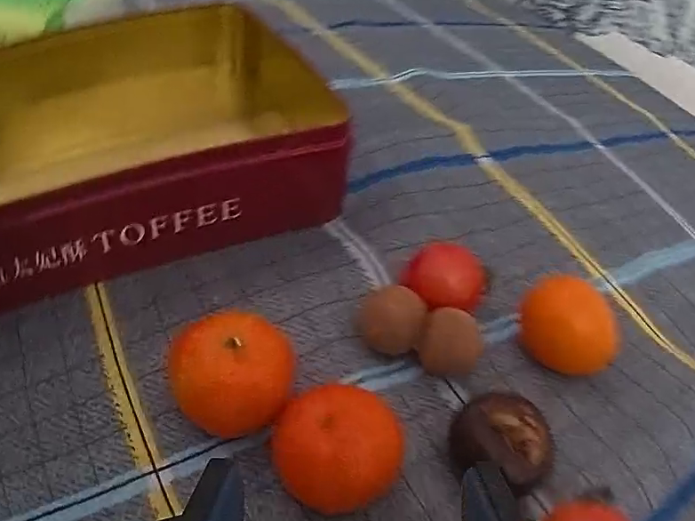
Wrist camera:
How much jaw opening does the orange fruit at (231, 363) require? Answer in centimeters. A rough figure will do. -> Approx. 4 centimeters
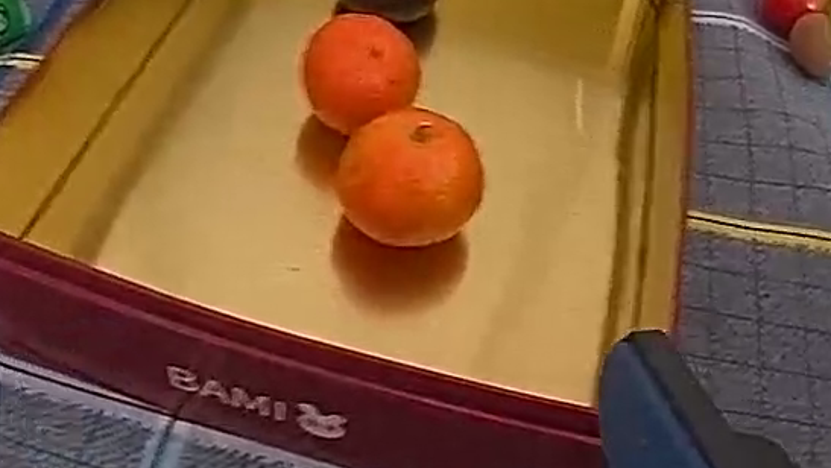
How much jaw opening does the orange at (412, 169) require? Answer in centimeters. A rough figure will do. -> Approx. 4 centimeters
